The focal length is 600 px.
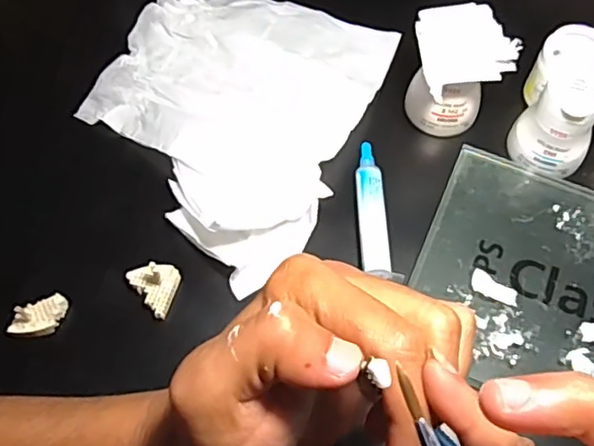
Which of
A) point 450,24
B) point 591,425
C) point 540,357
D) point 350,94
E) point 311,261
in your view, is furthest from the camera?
point 350,94

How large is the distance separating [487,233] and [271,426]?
226 mm

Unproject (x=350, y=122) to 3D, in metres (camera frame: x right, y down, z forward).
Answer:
(0.035, -0.067, 0.396)

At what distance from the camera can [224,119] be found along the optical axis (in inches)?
15.79

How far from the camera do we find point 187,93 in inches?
16.37

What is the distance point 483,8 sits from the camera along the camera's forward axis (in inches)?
14.56

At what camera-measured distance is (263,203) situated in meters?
0.372

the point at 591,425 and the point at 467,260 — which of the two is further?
the point at 467,260

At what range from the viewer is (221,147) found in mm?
392

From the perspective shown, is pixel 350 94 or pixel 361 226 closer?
pixel 361 226

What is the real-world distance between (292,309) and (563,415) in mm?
79

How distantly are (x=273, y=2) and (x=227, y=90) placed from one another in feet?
0.313

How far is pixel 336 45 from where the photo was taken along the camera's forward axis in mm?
439

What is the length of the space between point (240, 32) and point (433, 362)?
1.037 feet

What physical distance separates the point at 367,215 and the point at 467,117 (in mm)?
100

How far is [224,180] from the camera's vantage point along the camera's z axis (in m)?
0.385

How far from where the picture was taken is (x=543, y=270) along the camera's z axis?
356 millimetres

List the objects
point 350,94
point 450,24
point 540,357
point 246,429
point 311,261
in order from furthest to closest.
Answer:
point 350,94
point 450,24
point 540,357
point 311,261
point 246,429

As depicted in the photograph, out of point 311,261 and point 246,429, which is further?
point 311,261

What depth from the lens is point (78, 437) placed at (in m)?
0.233

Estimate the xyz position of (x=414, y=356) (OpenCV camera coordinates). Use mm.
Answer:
(36, 41, 183)

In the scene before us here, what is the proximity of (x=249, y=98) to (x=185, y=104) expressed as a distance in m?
0.043

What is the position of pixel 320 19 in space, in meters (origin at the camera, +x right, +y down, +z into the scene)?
(0.018, -0.155, 0.458)
